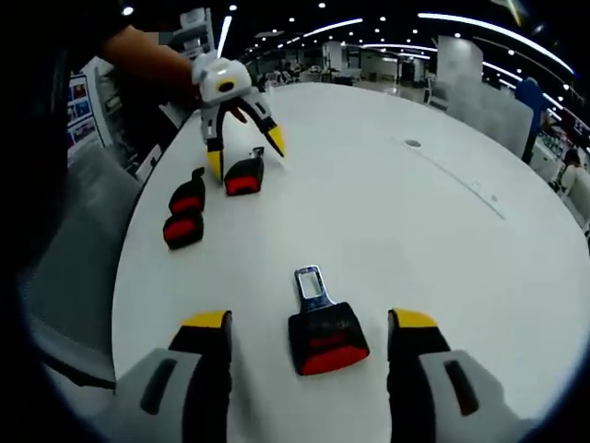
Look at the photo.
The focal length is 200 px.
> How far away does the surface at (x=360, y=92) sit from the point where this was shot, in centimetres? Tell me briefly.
Relative to the camera, the surface at (x=360, y=92) sits at a depth of 87.1cm.
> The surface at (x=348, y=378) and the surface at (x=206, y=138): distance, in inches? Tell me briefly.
distance from the surface at (x=348, y=378) to the surface at (x=206, y=138) is roughly 13.3in
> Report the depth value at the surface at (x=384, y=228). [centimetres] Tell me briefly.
From the viewpoint of this photo, the surface at (x=384, y=228) is 20.1cm away.
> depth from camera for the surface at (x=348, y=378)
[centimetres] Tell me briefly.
The surface at (x=348, y=378) has a depth from the camera of 10.7cm.
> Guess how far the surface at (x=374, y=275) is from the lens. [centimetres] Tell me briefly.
Seen from the camera, the surface at (x=374, y=275) lies at a depth of 16.4cm.
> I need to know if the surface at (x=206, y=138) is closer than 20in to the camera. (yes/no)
Yes.
